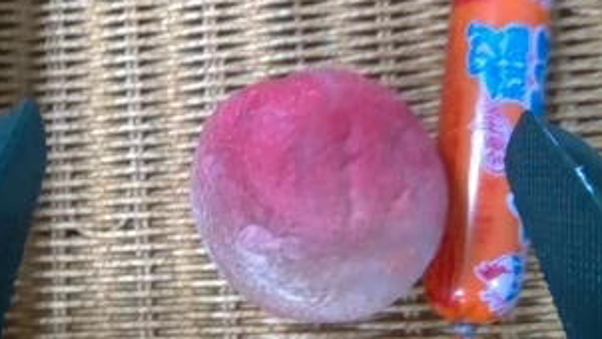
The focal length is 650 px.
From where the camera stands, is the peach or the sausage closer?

peach

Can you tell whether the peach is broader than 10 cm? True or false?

false

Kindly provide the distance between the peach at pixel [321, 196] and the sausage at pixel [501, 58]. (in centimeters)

7.4

